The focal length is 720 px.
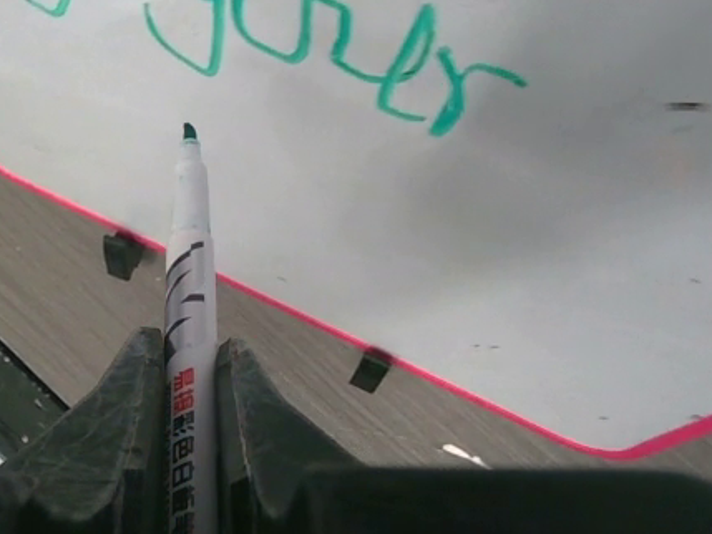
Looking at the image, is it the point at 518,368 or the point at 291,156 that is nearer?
the point at 291,156

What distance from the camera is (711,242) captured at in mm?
191

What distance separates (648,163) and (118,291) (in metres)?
0.299

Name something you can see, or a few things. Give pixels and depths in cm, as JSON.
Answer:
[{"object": "marker", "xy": [186, 289], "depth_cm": 13.6}]

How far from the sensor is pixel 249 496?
6.7 centimetres

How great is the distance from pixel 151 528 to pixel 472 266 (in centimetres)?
17.4

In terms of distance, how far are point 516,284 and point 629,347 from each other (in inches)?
1.60

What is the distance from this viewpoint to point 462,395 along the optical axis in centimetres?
35.2

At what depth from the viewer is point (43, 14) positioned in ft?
0.734

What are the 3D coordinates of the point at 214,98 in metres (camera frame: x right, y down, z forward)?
(-0.045, -0.054, 0.226)

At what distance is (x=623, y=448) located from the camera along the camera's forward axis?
325 mm

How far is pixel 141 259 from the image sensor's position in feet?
1.270

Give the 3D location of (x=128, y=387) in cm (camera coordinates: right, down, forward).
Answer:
(-3.5, 1.8, 10.5)

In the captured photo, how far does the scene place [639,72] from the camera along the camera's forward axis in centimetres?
15.5

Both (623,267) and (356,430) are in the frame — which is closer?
(623,267)

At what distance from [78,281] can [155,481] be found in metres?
0.328

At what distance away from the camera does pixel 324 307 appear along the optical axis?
0.335 m

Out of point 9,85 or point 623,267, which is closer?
point 623,267
